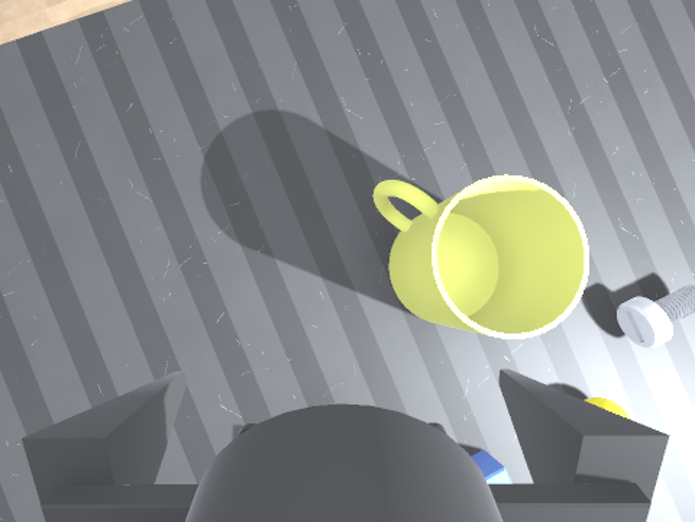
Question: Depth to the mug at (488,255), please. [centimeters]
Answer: 36.0 centimetres

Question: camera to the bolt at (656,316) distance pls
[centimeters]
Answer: 33.8 centimetres

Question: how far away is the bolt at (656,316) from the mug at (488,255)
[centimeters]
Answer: 12.4 centimetres

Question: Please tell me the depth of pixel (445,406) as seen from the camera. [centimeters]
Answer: 35.2 centimetres

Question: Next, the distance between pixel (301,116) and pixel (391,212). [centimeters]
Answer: 10.7 centimetres

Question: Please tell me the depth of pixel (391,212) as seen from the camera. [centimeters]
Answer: 32.3 centimetres

